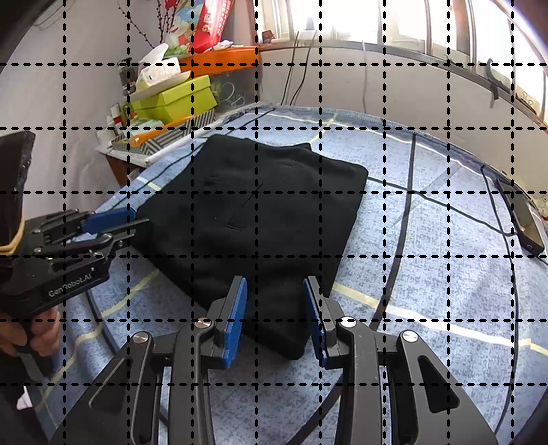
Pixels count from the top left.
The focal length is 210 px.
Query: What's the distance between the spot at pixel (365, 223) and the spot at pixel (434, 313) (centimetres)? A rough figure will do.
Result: 10 centimeters
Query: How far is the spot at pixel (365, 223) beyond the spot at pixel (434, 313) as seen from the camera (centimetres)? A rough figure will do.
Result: 7 centimeters
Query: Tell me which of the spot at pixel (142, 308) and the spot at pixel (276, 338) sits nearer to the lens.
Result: the spot at pixel (276, 338)
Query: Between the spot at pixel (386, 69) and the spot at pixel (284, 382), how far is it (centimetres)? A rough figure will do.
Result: 66 centimeters
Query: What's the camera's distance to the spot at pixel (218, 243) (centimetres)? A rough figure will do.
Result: 15 centimeters
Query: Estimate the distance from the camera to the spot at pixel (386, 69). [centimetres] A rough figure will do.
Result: 38 centimeters
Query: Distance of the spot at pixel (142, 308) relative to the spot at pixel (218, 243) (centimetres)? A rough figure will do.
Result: 9 centimeters
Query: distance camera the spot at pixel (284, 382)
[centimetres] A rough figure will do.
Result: 10 centimeters
